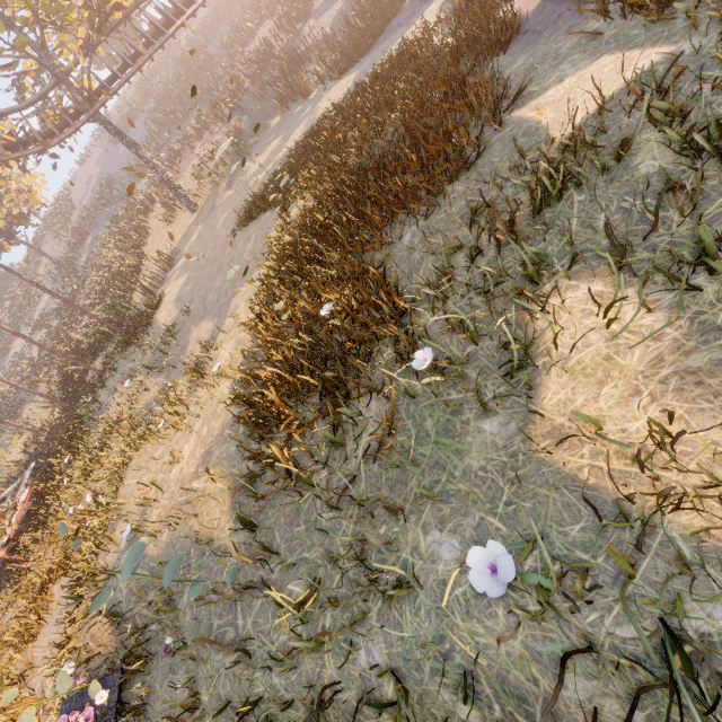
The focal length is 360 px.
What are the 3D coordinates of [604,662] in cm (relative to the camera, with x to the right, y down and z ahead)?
(112, 139, 166)

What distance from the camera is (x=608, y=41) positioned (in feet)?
14.1

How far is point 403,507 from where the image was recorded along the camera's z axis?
9.14 ft

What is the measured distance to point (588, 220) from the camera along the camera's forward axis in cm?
288

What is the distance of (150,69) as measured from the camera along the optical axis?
54125 millimetres

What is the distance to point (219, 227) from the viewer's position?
52.6 ft

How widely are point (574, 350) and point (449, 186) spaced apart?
332 cm

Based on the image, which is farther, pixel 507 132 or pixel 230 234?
pixel 230 234

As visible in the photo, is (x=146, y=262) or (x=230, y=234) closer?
(x=230, y=234)

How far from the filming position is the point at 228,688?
2.94 metres

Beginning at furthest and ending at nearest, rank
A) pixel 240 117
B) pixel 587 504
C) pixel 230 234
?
pixel 240 117 → pixel 230 234 → pixel 587 504

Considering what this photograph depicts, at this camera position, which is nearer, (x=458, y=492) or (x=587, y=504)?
(x=587, y=504)

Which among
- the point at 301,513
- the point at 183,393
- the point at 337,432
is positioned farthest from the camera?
the point at 183,393

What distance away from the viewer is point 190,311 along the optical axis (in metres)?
12.4

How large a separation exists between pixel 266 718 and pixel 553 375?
3.39 metres

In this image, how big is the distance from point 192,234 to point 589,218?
2260 cm

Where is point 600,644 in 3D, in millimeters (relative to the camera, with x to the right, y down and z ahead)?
(1109, 1312, 1670)

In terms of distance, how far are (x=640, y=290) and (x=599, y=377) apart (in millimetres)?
583

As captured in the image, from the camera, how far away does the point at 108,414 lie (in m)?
12.5

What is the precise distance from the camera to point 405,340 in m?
3.23

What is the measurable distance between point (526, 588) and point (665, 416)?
1.22 m

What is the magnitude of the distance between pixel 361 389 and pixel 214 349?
5.21 m

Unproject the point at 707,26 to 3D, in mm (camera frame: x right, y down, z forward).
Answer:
(3078, -2968, 3203)
